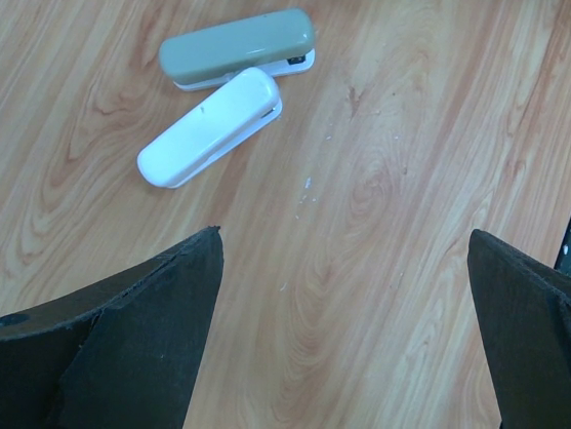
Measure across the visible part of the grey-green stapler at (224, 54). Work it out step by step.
Real span: about 10.2 cm
Edge pixels: (162, 68), (314, 36)
Span in the image = sqrt((314 - 162)^2 + (68 - 36)^2) = 155 px
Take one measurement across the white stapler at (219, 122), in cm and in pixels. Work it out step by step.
Real span: about 10.5 cm
Edge pixels: (143, 177), (275, 83)
Span in the image = sqrt((275 - 143)^2 + (177 - 83)^2) = 162 px
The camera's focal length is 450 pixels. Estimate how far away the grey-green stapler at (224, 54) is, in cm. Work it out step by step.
Depth = focal length * real span / span in the image = 450 * 10.2 / 155 = 29.6 cm
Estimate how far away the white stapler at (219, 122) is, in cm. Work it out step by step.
Depth = focal length * real span / span in the image = 450 * 10.5 / 162 = 29.2 cm
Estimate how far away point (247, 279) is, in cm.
32.6
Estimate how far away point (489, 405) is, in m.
0.345
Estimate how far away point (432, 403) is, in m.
0.339
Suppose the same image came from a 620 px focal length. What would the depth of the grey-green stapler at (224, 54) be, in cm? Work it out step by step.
Depth = focal length * real span / span in the image = 620 * 10.2 / 155 = 40.8 cm
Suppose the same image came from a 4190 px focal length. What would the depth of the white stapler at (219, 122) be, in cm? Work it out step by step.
Depth = focal length * real span / span in the image = 4190 * 10.5 / 162 = 271.6 cm
